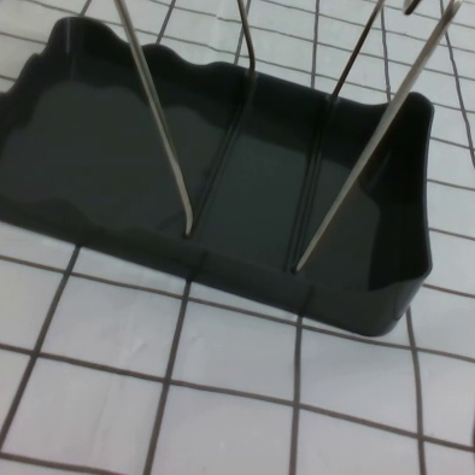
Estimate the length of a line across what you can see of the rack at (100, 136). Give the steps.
Real span ≈ 21.4 cm
Edge pixels: (28, 60), (429, 118)
Span in the image = √((429 - 28)² + (118 - 60)²) = 405 px
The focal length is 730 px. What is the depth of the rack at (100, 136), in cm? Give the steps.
Distance from the camera = focal length · real span / span in the image = 730 · 21.4 / 405 = 38.6 cm
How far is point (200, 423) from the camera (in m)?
0.266
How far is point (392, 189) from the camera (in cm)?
38.3
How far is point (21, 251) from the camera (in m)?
0.302
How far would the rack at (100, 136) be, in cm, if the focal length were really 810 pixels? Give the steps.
Distance from the camera = focal length · real span / span in the image = 810 · 21.4 / 405 = 42.8 cm
